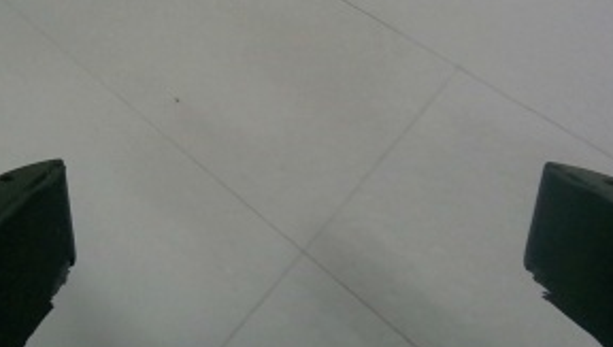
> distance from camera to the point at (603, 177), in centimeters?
9.0
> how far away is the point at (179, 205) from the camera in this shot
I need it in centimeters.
16.3
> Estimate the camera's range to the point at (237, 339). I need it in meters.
0.147
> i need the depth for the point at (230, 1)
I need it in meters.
0.195
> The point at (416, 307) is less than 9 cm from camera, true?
No
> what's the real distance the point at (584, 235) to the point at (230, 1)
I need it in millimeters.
160
